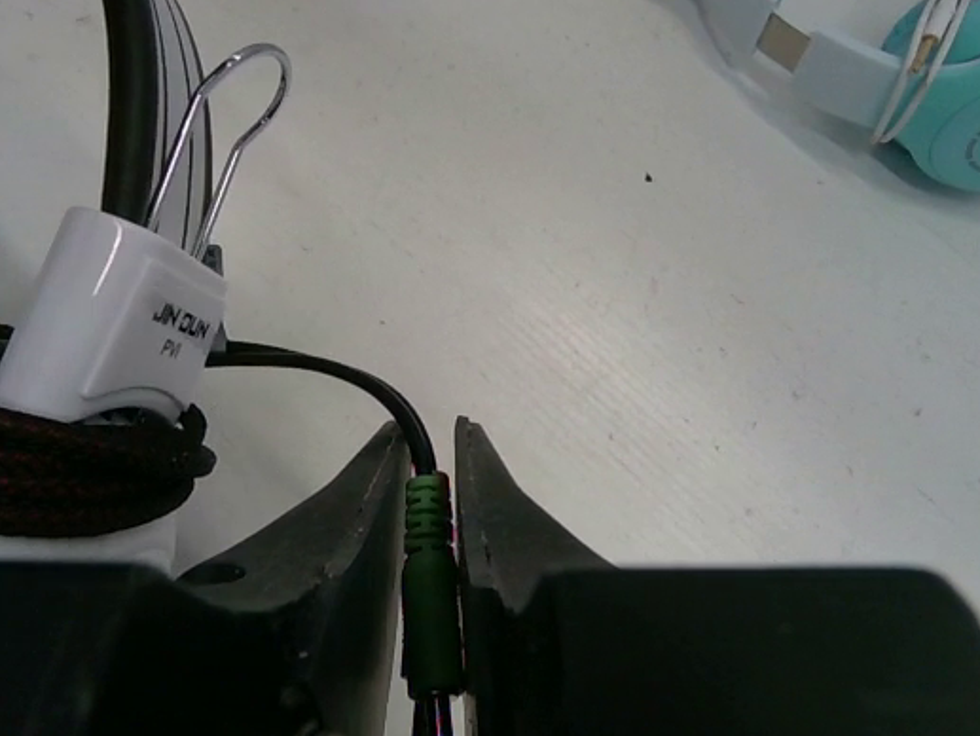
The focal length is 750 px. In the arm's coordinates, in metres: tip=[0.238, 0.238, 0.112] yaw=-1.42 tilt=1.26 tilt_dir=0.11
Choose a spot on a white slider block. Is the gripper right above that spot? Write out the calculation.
White slider block: at (120, 338)
Spot straight below the gripper: (405, 517)
Offset right in the image ≈ -0.051 m
Offset up in the image ≈ 0.004 m
Image right, in the arm's axes = (cos(yaw), sin(yaw)) = (cos(-1.42), sin(-1.42)) = (0.150, -0.989)
Image up, in the arm's axes = (-sin(yaw), cos(yaw)) = (0.989, 0.150)
Move = offset right × image right + offset up × image up = -0.051 × (0.150, -0.989) + 0.004 × (0.989, 0.150) = (-0.004, 0.051) m
New position = tip + move = (0.238, 0.238) + (-0.004, 0.051) = (0.234, 0.289) m
Length of the move = √((-0.004)² + 0.051²) = 0.051 m
Lined up (within 0.02 m)? 0.051 ≥ 0.02, so no
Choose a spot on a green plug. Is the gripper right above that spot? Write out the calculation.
Green plug: at (431, 558)
Spot straight below the gripper: (405, 517)
Offset right in the image ≈ -0.002 m
Offset up in the image ≈ -0.025 m
Image right, in the arm's axes = (cos(yaw), sin(yaw)) = (cos(-1.42), sin(-1.42)) = (0.150, -0.989)
Image up, in the arm's axes = (-sin(yaw), cos(yaw)) = (0.989, 0.150)
Move = offset right × image right + offset up × image up = -0.002 × (0.150, -0.989) + (-0.025) × (0.989, 0.150) = (-0.025, -0.002) m
New position = tip + move = (0.238, 0.238) + (-0.025, -0.002) = (0.213, 0.236) m
Length of the move = √((-0.025)² + (-0.002)²) = 0.025 m
Lined up (within 0.02 m)? 0.025 ≥ 0.02, so no
